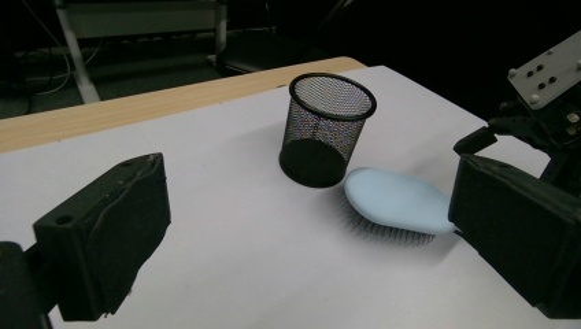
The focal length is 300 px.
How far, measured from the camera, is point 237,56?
1048mm

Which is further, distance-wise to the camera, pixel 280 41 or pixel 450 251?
pixel 280 41

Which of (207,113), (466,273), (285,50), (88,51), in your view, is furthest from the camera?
(88,51)

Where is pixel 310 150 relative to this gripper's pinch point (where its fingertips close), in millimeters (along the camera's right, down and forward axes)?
(11, -17, 197)

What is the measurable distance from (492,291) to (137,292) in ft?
1.02

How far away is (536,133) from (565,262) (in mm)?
264

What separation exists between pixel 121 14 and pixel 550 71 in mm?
1645

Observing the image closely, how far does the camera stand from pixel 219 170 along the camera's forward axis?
335 millimetres

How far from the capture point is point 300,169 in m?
0.33

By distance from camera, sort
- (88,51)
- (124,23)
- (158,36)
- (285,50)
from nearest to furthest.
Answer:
(285,50) → (124,23) → (88,51) → (158,36)

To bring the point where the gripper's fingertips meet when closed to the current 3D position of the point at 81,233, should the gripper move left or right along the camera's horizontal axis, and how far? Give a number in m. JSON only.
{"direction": "left", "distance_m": 0.051}

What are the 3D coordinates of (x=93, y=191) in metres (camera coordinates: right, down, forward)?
(-0.047, 0.006, 0.071)

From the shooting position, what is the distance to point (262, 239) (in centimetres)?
27.9

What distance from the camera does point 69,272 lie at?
60 millimetres

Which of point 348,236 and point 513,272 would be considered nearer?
point 513,272

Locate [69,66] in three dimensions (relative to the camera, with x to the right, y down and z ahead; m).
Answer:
(-1.179, -0.523, 1.570)

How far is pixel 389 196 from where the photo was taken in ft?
0.95

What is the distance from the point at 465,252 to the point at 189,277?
10.63 inches

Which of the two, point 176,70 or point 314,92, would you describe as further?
point 176,70

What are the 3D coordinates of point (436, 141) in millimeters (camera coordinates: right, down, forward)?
(223, -35, 452)

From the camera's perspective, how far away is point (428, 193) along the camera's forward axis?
11.98 inches

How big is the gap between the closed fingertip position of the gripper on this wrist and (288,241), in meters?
0.18

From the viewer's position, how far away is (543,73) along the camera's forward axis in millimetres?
230

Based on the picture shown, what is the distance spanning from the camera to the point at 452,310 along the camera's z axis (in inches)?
10.10

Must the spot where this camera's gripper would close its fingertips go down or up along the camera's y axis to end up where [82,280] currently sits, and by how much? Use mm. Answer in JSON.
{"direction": "down", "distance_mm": 22}

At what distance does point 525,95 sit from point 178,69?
1.82 meters

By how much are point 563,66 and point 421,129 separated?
0.25 m
